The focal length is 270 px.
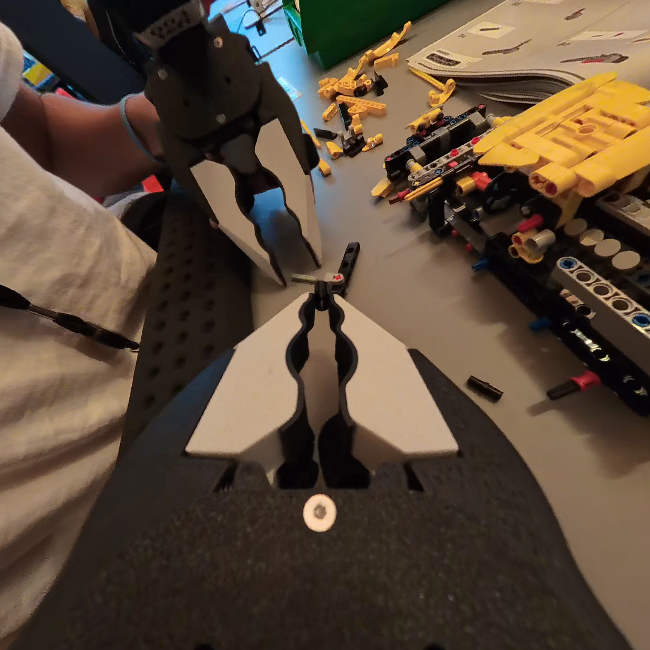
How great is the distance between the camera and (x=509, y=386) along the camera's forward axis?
0.137m

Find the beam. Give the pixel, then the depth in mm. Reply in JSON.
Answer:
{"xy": [350, 262], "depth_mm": 203}

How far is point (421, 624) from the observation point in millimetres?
38

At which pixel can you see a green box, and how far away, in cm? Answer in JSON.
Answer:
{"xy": [351, 28], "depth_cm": 38.4}

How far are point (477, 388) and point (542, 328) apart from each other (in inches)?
1.88

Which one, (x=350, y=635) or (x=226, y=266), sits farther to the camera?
(x=226, y=266)

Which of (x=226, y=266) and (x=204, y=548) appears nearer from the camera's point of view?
(x=204, y=548)

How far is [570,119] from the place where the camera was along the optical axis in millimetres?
123

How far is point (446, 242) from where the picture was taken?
0.632 feet

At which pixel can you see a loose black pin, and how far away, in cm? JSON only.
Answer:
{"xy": [484, 388], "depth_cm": 13.6}

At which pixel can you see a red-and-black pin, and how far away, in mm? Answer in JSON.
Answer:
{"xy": [569, 385], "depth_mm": 117}

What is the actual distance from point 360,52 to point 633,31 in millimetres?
323

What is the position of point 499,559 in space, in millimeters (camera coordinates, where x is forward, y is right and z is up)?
(44, 28, -38)

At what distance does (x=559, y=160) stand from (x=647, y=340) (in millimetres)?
77

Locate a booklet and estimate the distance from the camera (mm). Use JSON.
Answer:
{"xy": [510, 52], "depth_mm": 261}

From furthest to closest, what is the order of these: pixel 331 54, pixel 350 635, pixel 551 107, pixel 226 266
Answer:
pixel 331 54, pixel 226 266, pixel 551 107, pixel 350 635

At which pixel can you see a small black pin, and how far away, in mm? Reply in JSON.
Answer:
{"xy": [321, 291], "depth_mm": 143}

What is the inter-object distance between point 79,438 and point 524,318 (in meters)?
0.284

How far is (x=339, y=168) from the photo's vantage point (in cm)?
28.1

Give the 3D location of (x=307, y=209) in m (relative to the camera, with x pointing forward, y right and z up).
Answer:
(0.198, -0.013, 0.084)

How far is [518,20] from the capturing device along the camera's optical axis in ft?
0.961

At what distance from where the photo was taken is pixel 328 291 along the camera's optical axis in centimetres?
14.4

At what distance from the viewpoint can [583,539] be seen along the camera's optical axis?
0.342 ft
